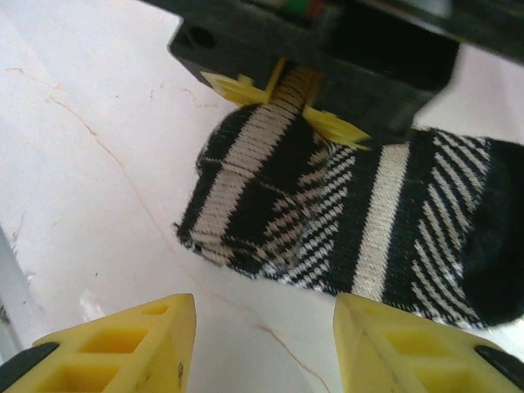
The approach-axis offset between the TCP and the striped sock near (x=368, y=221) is 3.7 cm.
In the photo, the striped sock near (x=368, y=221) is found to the right of the gripper.
